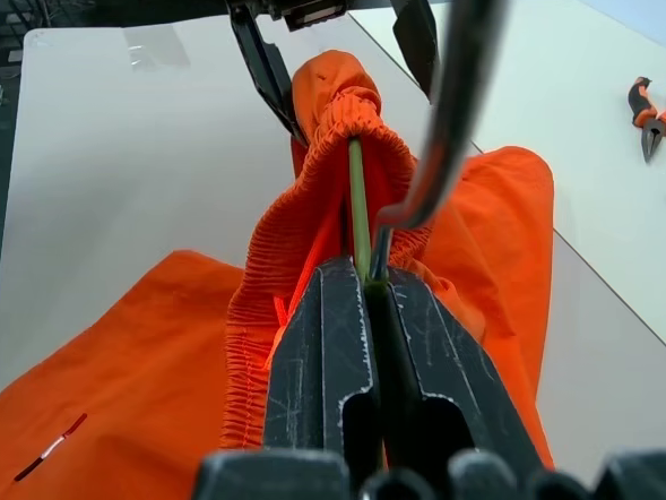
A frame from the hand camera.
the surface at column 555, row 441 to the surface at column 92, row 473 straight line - 23.2 centimeters
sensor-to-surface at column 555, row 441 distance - 24.1 centimeters
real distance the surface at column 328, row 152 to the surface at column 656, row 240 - 35.0 centimeters
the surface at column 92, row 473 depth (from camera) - 20.2 centimeters
